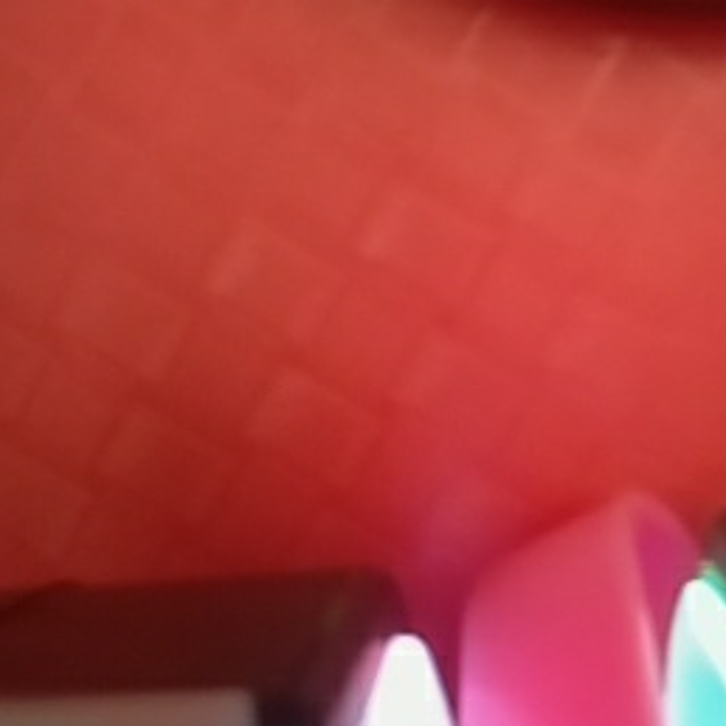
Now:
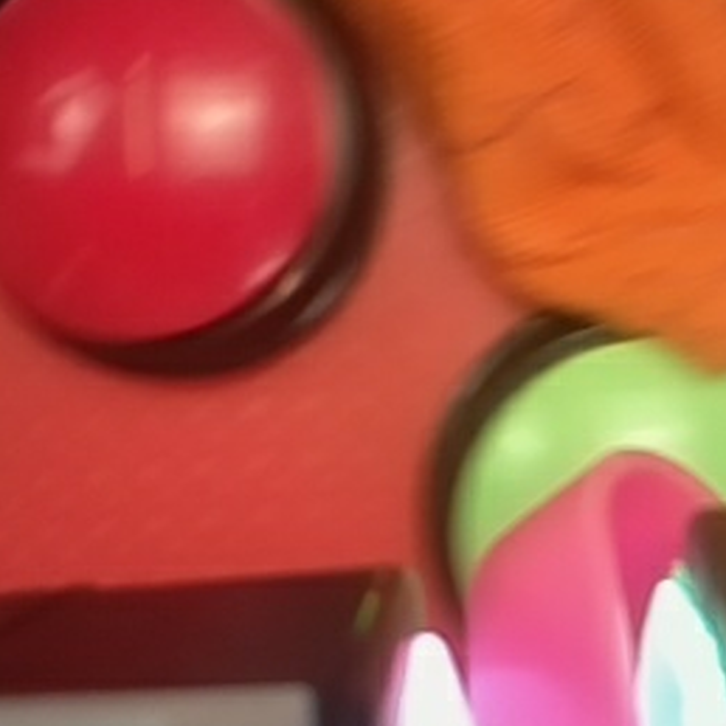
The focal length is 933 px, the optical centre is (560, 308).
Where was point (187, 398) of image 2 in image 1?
out of view
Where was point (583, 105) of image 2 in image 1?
out of view
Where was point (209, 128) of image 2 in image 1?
out of view
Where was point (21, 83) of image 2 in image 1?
out of view
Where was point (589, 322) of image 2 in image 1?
out of view
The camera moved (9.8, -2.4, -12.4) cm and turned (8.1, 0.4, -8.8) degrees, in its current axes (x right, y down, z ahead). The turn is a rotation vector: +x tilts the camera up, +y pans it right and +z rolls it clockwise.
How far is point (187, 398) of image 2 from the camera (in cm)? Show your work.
Match in image 1: out of view, so can't triangulate
Depth by eye ≈ 19.6 cm
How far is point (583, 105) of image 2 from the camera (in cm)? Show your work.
Match in image 1: out of view, so can't triangulate
Depth by eye ≈ 17.5 cm
